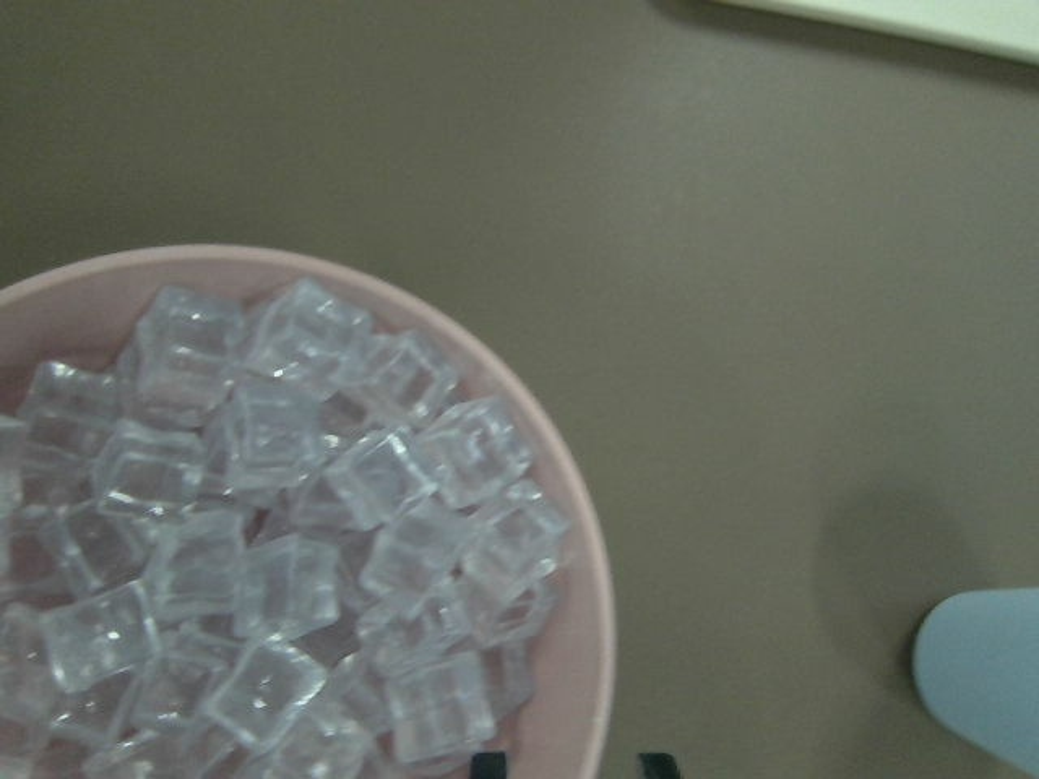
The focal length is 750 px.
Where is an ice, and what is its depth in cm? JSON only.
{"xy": [99, 636], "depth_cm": 19.8}
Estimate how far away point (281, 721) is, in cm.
21.1
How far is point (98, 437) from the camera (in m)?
0.204
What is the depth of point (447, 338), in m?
0.208
